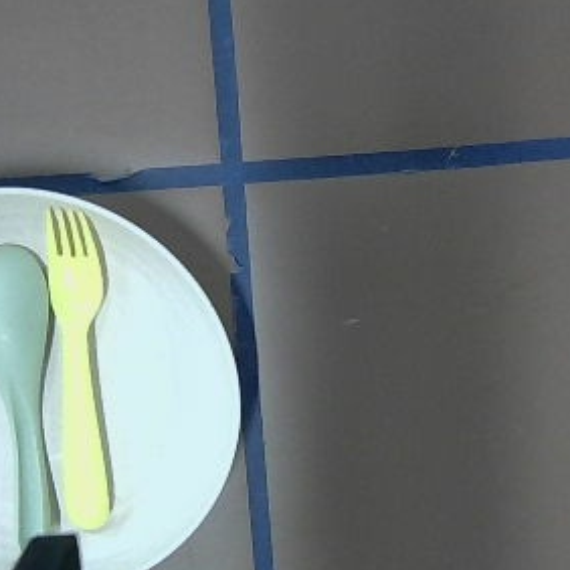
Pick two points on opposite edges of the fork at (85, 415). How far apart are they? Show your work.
Real span ~ 15.5 cm
Endpoints: (73, 211), (92, 528)
Apparent span = sqrt((92 - 73)**2 + (528 - 211)**2) = 318 px
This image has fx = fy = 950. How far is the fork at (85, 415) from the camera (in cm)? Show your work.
Distance from the camera = focal length * real span / apparent span = 950 * 15.5 / 318 = 46.3 cm
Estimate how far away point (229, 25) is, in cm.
41.1
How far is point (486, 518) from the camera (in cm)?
47.2
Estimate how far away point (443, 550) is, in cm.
47.7
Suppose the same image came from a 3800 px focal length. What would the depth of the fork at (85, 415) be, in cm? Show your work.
Distance from the camera = focal length * real span / apparent span = 3800 * 15.5 / 318 = 185.2 cm
